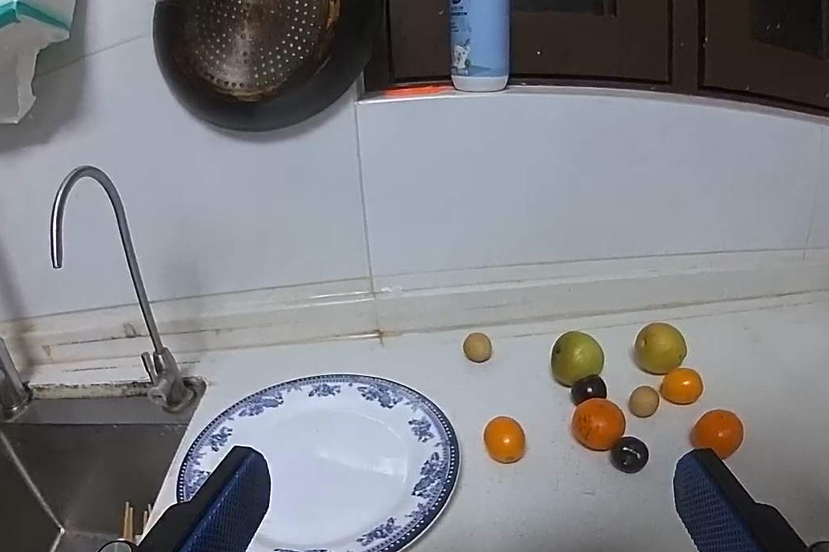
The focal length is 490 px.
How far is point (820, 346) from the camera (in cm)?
47.2
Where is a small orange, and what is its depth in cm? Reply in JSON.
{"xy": [599, 419], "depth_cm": 35.0}
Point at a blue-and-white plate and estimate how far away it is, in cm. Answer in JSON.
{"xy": [364, 455], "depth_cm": 35.9}
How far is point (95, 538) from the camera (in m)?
0.461
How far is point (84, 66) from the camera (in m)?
0.350
